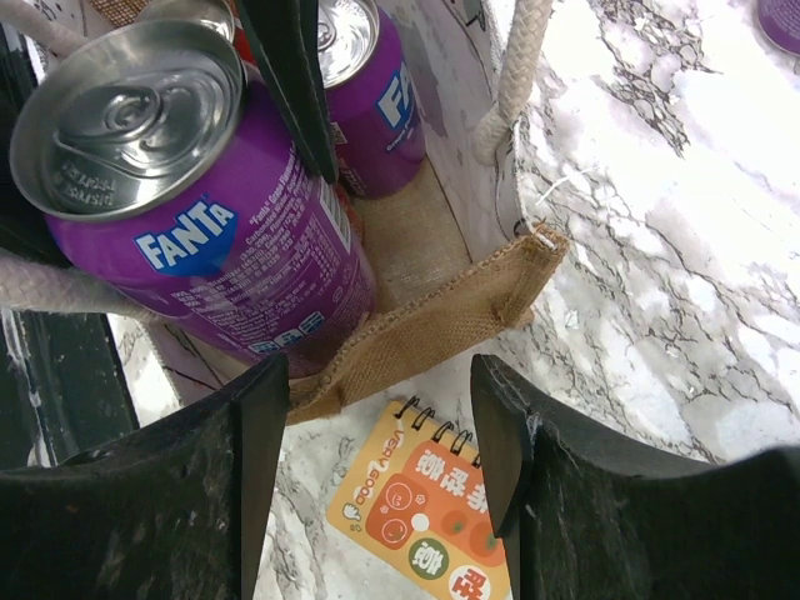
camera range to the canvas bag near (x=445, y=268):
0.299 m
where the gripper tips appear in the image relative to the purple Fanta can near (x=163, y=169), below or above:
Below
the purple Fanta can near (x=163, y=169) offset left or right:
Left: 0.042 m
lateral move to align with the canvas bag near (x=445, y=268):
Right: 0.035 m
